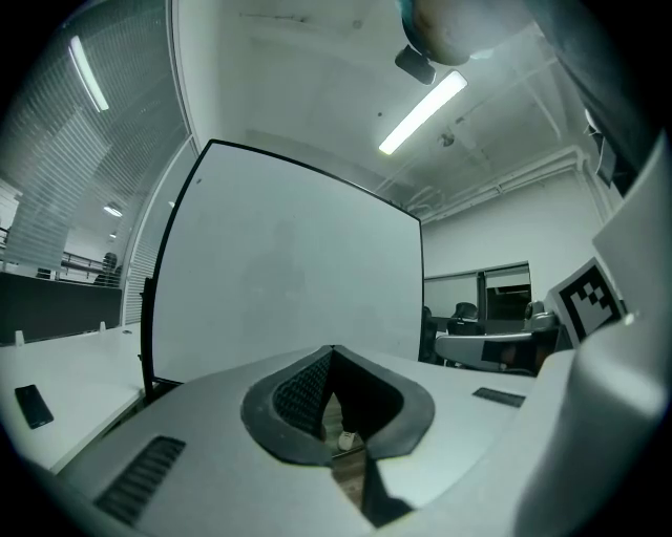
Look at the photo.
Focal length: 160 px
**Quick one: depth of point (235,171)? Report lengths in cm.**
42.2 cm.

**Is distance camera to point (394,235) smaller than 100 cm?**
Yes.

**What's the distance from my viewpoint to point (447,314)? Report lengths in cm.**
211.0 cm.

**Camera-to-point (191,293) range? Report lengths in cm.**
33.1 cm.

